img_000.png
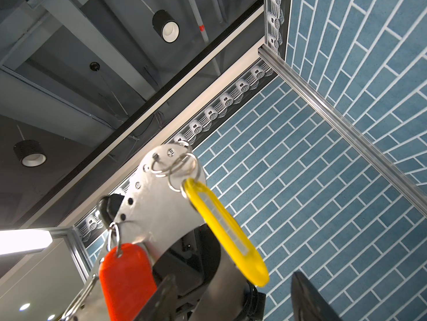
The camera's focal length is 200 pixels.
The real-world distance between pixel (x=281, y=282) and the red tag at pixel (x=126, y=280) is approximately 64 cm.
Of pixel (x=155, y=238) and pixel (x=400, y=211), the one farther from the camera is pixel (x=400, y=211).
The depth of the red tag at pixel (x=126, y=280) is 10 cm.
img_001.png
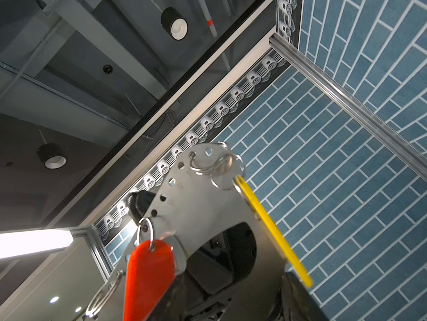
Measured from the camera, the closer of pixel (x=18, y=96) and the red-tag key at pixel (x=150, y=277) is the red-tag key at pixel (x=150, y=277).
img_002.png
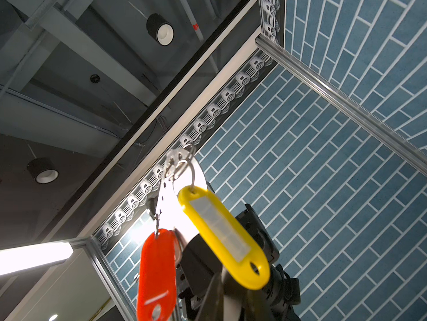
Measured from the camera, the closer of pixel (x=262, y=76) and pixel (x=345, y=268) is pixel (x=345, y=268).
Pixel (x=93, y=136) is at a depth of 220 cm.
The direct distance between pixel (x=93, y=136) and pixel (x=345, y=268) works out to 238 cm.
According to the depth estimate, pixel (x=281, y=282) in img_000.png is 59 cm from the camera.
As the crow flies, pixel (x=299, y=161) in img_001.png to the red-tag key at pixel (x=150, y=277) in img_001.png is 63 cm.
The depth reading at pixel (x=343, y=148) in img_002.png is 61 cm.
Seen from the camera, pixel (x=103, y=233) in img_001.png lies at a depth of 83 cm.
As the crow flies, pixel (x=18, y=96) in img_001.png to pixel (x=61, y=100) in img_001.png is 25 cm.
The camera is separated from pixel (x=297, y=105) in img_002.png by 68 cm.
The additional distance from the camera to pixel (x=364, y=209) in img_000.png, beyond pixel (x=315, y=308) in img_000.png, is 51 cm.
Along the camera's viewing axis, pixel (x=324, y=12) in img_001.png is 49 cm out.
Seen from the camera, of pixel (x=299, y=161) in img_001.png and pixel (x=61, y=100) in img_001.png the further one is pixel (x=61, y=100) in img_001.png.
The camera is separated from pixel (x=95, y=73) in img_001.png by 220 cm.
